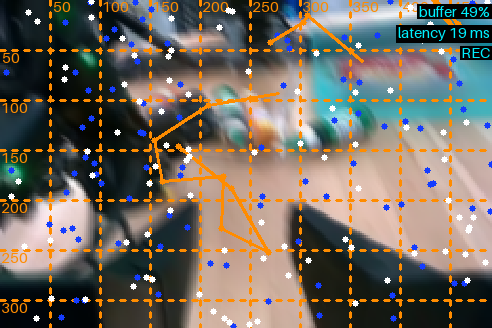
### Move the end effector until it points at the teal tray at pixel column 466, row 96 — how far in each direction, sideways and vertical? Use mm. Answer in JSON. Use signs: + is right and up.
{"right_mm": 297, "up_mm": 5}

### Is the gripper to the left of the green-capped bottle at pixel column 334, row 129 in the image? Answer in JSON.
{"estimate": true}

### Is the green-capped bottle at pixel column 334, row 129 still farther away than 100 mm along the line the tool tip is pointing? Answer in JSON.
{"estimate": true}

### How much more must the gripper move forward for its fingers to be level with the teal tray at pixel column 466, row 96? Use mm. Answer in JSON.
{"estimate_mm": 275}

